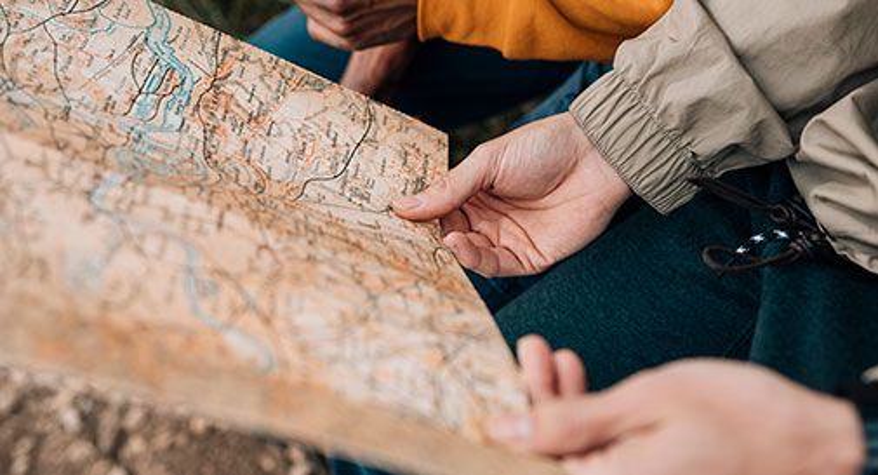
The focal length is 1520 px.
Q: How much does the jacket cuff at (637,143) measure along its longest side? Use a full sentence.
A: In the real world, the longest dimension of the jacket cuff at (637,143) is about 3.7 in.
